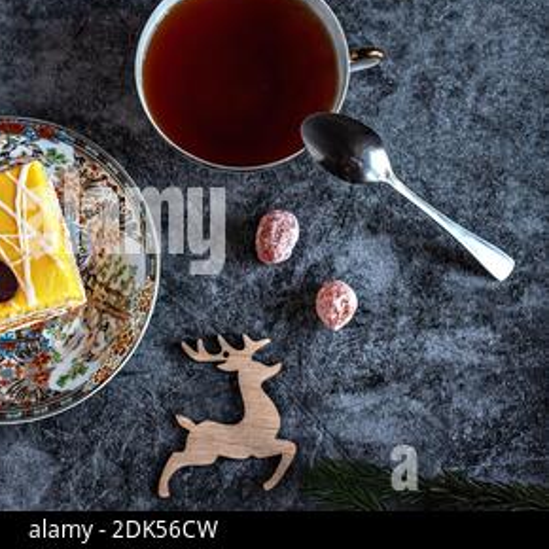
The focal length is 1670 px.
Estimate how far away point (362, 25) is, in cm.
90.7
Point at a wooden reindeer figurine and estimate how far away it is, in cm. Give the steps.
Pixel: (243, 430)
Opposite edges: (167, 496), (258, 341)
Span in the image = √((258 − 167)² + (496 − 341)²) = 180 px
Actual span ≈ 9.6 cm
Depth = focal length × actual span / span in the image = 1670 × 9.6 / 180 = 89.1 cm
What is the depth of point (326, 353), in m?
0.896
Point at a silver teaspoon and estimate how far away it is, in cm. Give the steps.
Pixel: (375, 167)
Opposite edges: (307, 118), (510, 271)
Span in the image = √((510 − 307)² + (271 − 118)²) = 254 px
Actual span ≈ 13.0 cm
Depth = focal length × actual span / span in the image = 1670 × 13.0 / 254 = 85.5 cm
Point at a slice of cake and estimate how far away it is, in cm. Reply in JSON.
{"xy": [0, 252], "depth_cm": 85.6}
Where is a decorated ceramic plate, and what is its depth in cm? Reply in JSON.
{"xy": [35, 349], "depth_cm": 88.5}
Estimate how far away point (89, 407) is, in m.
0.896
